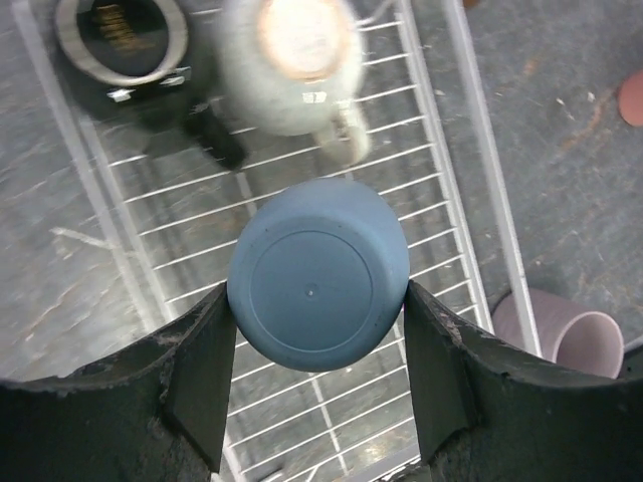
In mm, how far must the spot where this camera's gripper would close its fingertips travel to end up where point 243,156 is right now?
132

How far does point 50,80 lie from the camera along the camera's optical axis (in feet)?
0.964

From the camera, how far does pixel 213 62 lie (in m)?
0.214

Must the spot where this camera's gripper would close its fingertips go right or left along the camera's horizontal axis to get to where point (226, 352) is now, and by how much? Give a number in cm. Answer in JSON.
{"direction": "left", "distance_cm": 2.9}

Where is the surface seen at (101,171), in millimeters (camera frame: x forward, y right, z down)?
(309, -180, -55)

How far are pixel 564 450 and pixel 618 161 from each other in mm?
549

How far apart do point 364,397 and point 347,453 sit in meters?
0.061

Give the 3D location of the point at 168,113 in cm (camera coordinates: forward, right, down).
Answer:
(19.6, -8.0, -6.3)

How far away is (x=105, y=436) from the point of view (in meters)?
0.057

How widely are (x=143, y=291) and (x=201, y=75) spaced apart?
201 mm

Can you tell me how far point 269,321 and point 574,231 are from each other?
468 millimetres

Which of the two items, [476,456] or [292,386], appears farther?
[292,386]

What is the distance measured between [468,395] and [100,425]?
0.220ft

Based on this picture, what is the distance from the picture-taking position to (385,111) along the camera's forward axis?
37.9cm

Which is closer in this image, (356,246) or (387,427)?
(356,246)

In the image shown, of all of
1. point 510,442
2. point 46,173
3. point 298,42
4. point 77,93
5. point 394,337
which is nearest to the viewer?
point 510,442

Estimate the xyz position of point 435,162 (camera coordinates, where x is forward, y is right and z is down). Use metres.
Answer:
(0.401, 0.110, -0.080)

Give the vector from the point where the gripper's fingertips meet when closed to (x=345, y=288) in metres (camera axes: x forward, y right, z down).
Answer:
(-0.034, 0.007, -0.005)

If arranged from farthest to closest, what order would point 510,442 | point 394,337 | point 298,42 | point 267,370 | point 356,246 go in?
1. point 394,337
2. point 267,370
3. point 298,42
4. point 356,246
5. point 510,442

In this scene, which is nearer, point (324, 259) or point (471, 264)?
point (324, 259)

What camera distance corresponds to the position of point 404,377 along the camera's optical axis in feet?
1.344

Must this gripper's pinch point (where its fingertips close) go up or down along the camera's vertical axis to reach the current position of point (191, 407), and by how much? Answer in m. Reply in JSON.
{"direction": "down", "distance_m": 0.020}

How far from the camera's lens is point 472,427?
0.079 meters

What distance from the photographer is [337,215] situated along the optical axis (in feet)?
0.376

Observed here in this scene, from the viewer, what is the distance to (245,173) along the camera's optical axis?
1.126 feet

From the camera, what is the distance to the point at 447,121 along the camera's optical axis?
1.315ft

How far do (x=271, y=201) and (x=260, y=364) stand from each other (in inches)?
10.62
